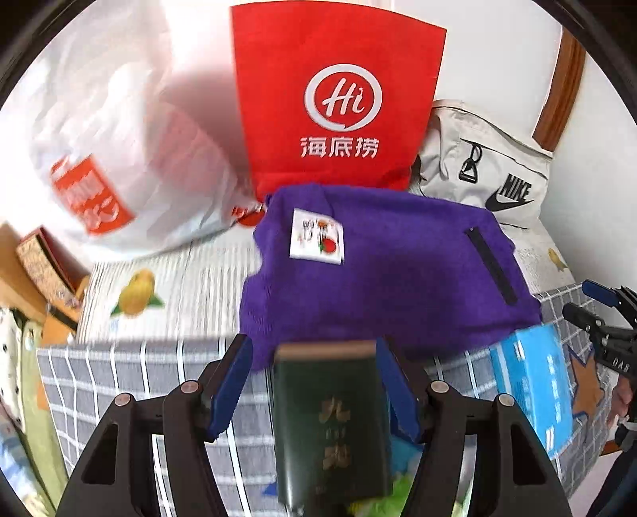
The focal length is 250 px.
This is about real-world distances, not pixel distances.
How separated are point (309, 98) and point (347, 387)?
10.68 inches

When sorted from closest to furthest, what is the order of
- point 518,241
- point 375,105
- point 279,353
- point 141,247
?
point 279,353 → point 375,105 → point 141,247 → point 518,241

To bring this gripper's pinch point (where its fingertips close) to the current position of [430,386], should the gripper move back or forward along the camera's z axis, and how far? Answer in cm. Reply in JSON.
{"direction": "back", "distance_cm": 5.8}

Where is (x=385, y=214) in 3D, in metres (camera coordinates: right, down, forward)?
(0.098, -0.085, 0.323)

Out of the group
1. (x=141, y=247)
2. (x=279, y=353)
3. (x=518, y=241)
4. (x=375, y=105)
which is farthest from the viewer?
(x=518, y=241)

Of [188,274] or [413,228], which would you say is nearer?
[188,274]

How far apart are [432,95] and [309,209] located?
0.22 meters

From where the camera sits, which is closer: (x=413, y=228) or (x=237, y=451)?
(x=237, y=451)

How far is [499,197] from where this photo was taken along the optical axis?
29.9 centimetres

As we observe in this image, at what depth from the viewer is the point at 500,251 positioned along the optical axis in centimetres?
28.2

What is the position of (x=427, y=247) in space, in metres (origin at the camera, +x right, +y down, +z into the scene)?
(0.151, -0.038, 0.302)

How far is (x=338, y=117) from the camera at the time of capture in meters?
0.23

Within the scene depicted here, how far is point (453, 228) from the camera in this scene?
12.82 inches

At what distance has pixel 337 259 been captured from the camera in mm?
278

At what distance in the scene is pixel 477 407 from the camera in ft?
0.21

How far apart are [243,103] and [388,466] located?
35.0 centimetres

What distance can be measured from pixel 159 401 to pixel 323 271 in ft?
0.71

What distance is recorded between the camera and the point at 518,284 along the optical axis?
0.819 ft

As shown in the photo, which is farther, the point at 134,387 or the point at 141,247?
the point at 141,247

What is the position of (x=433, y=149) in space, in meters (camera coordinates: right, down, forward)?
(0.181, -0.193, 0.304)

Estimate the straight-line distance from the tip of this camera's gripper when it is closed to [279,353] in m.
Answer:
0.05

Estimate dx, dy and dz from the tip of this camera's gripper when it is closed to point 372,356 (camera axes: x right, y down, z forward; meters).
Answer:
(0.042, 0.023, 0.036)

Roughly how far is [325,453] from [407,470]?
10.8cm

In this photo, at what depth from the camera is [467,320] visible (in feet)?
0.80

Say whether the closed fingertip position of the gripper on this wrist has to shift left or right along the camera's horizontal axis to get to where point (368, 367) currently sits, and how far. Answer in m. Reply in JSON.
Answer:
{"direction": "right", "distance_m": 0.039}

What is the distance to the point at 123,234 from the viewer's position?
20.3 cm

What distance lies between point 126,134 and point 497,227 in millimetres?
464
